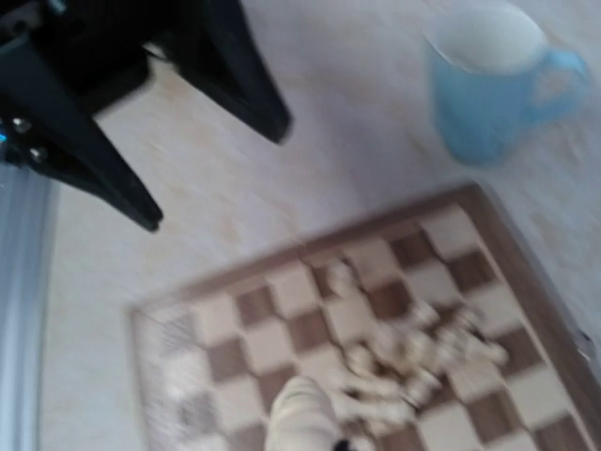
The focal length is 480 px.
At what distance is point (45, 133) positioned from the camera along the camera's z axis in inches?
5.84

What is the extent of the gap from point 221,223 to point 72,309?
152 millimetres

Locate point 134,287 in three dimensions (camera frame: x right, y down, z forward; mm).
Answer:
(-136, 52, 392)

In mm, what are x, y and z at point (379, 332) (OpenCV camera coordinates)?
(48, 61, 267)

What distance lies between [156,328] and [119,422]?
78 mm

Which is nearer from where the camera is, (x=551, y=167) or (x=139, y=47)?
(x=139, y=47)

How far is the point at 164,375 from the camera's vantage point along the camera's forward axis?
31.9cm

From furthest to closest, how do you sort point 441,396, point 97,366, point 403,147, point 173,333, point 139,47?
point 403,147, point 97,366, point 173,333, point 441,396, point 139,47

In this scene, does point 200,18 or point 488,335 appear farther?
point 488,335

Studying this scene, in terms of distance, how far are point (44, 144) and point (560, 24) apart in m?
0.522

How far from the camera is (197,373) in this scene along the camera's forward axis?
1.032ft

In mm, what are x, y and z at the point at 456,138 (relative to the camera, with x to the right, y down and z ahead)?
(127, -69, 365)

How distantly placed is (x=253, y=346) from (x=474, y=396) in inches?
5.77

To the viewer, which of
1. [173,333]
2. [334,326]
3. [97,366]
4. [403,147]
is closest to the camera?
[334,326]

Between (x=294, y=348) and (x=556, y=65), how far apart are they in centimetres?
26.6

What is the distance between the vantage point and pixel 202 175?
17.45 inches

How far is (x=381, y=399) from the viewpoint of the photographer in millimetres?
274

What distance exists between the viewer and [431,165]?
0.398m

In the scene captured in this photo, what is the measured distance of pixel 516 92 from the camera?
1.007ft

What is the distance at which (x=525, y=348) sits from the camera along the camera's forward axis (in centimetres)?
28.0

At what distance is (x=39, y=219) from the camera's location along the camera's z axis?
1.502 feet

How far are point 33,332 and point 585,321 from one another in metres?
0.445

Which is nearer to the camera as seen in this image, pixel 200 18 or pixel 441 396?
pixel 200 18
